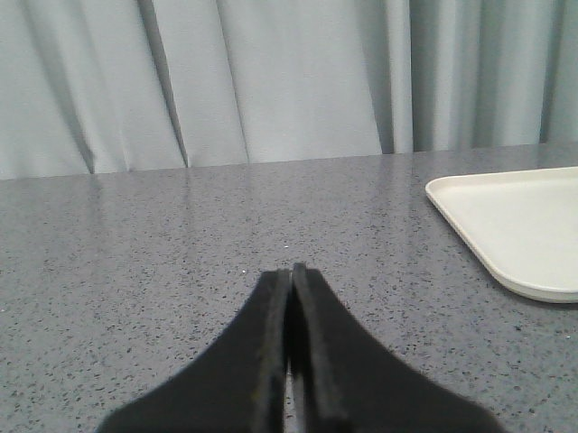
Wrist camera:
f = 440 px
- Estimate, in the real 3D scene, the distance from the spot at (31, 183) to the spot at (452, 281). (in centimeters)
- about 56.9 centimeters
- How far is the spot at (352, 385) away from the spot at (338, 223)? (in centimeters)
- about 33.9 centimeters
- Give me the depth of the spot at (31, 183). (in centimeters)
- about 61.5 centimeters
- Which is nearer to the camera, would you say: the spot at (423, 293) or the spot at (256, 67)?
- the spot at (423, 293)
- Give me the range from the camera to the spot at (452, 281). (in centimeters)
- about 29.6 centimeters
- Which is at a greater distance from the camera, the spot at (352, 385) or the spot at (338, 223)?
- the spot at (338, 223)
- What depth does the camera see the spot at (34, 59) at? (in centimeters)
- about 57.9 centimeters
